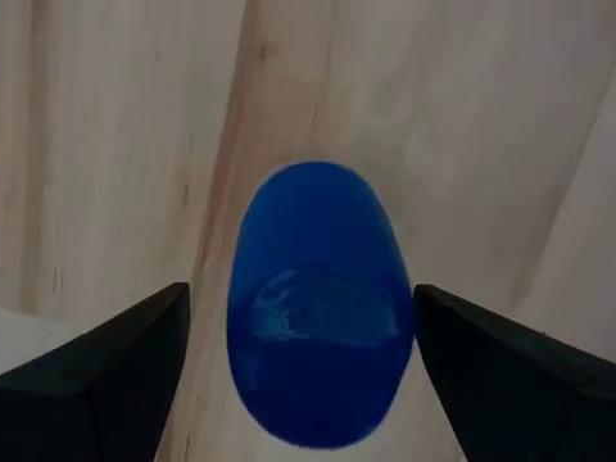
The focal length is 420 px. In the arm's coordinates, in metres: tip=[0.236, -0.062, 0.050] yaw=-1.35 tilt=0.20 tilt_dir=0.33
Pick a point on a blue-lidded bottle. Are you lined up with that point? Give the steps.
Blue-lidded bottle: pixel (321, 308)
Where the gripper would land: (309, 307)
Offset right in the image ≈ 0.001 m
Offset up in the image ≈ 0.008 m
Image right, in the arm's axes = (cos(yaw), sin(yaw)) = (cos(-1.35), sin(-1.35)) = (0.219, -0.976)
Image up, in the arm's axes = (-sin(yaw), cos(yaw)) = (0.976, 0.219)
Move = offset right · image right + offset up · image up = 0.001 · (0.219, -0.976) + 0.008 · (0.976, 0.219) = (0.008, 0.001) m
Goal = tip + move = (0.236, -0.062) + (0.008, 0.001) = (0.244, -0.061) m
Length of the move = √(0.008² + 0.001²) = 0.008 m
Lined up (within 0.02 m)? 0.008 < 0.02, so yes
